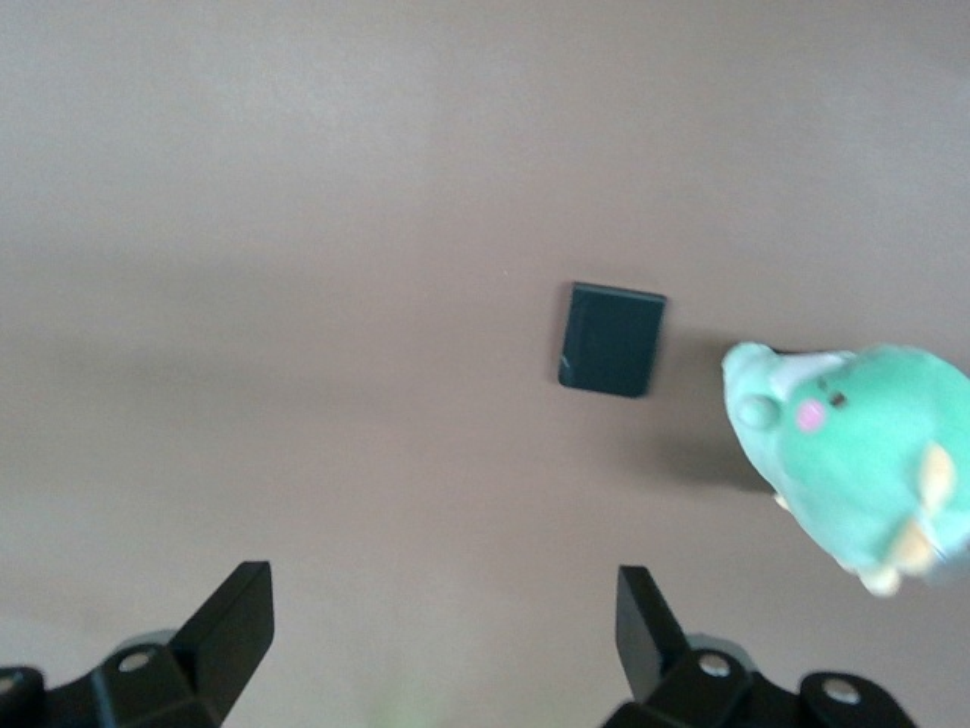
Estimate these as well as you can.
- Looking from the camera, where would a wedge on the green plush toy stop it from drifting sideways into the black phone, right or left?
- left
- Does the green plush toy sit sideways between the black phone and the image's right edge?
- yes
